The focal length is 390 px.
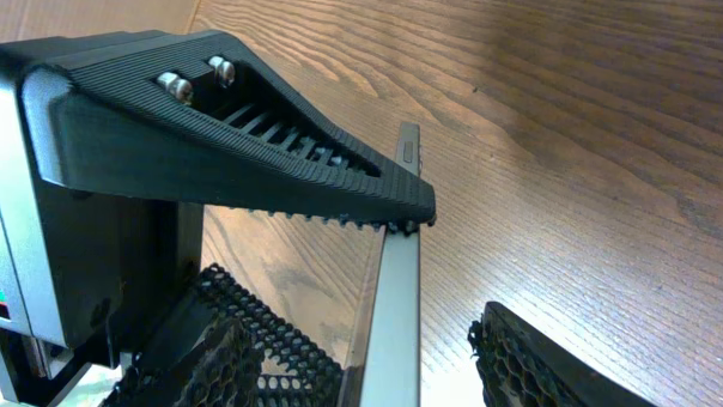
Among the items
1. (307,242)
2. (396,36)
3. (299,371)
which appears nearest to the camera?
(299,371)

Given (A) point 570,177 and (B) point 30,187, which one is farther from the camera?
(A) point 570,177

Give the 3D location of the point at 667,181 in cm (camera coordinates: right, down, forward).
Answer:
(16.6, -1.2, 21.3)

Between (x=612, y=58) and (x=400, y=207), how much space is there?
0.756 ft

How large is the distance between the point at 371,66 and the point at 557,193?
0.210 m

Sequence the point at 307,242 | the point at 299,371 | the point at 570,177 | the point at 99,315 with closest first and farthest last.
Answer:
the point at 99,315, the point at 299,371, the point at 570,177, the point at 307,242

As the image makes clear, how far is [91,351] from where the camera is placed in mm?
118

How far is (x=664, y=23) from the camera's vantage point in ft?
0.739

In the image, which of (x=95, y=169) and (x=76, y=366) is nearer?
(x=95, y=169)

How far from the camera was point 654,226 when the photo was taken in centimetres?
21.4

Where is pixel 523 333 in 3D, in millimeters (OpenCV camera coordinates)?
(33, 26, 79)

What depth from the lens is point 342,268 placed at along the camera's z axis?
358 mm

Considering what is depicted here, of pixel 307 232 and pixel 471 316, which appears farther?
pixel 307 232

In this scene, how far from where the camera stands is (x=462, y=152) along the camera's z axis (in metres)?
0.296

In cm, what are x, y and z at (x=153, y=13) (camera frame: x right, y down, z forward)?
(-35.5, -32.5, 64.8)

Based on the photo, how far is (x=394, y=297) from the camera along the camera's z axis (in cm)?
7.3

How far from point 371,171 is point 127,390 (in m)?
0.100

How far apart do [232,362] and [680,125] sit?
25.2cm

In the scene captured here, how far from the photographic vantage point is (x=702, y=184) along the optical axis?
0.204m

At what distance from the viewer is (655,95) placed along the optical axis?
223 mm

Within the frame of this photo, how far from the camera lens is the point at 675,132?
0.214m

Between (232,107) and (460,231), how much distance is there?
0.220 meters

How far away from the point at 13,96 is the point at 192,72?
33 millimetres
